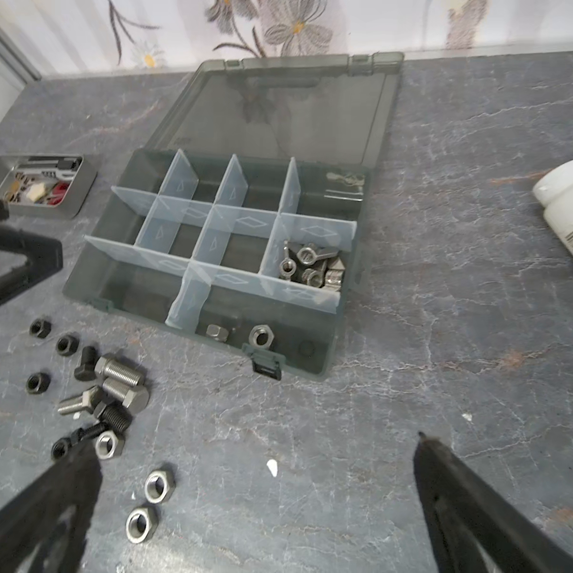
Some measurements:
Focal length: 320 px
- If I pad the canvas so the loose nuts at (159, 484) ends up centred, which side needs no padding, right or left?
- Right
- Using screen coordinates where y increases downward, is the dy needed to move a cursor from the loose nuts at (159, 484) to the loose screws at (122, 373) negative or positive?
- Negative
